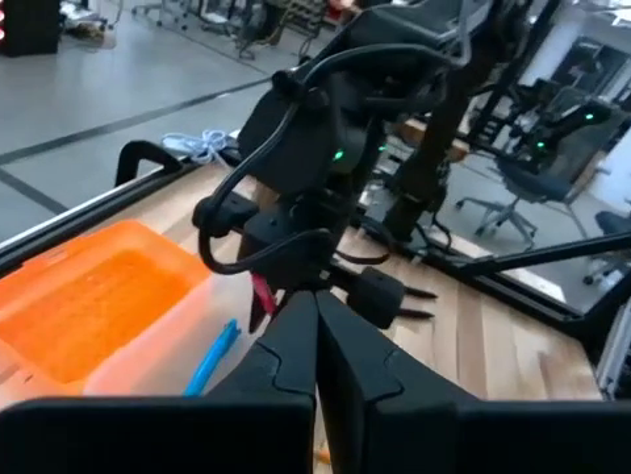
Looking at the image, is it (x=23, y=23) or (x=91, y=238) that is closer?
(x=91, y=238)

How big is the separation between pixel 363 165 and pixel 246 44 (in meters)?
5.62

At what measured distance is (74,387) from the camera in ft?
1.11

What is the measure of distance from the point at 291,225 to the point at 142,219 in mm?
349

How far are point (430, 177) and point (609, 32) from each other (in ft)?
15.82

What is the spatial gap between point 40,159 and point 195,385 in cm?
228.3

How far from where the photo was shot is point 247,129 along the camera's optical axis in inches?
10.29

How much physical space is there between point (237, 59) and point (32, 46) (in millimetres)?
2360

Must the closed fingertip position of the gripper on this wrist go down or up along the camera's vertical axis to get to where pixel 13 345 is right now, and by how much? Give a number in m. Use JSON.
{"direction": "down", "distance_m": 0.077}

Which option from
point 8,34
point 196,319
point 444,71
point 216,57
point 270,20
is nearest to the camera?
point 444,71

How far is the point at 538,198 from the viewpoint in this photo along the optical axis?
9.733ft

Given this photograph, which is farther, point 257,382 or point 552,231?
point 552,231

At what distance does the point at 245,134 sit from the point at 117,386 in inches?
10.23

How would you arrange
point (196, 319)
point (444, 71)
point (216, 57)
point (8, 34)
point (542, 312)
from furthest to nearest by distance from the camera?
point (216, 57) → point (8, 34) → point (542, 312) → point (196, 319) → point (444, 71)

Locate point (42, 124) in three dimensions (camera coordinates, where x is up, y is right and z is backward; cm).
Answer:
(67.9, -164.5, -242.7)

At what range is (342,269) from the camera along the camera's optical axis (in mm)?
349

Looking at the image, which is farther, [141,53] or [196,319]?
[141,53]

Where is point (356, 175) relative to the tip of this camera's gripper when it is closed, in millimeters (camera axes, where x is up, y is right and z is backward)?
(66, 29, -214)

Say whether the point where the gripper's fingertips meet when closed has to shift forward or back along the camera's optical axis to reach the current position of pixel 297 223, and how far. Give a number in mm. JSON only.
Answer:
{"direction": "forward", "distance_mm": 208}

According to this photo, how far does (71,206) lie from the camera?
1.94 metres

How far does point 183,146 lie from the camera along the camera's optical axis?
71.8 centimetres

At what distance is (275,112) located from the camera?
0.841 feet

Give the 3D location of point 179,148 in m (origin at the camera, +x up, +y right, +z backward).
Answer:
(0.152, -0.233, -0.713)

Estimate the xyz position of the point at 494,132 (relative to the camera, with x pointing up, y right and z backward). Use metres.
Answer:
(0.527, 0.899, -2.226)

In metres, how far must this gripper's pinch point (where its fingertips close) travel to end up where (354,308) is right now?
0.22

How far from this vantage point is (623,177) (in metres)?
4.54

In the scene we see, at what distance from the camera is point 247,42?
17.546 feet
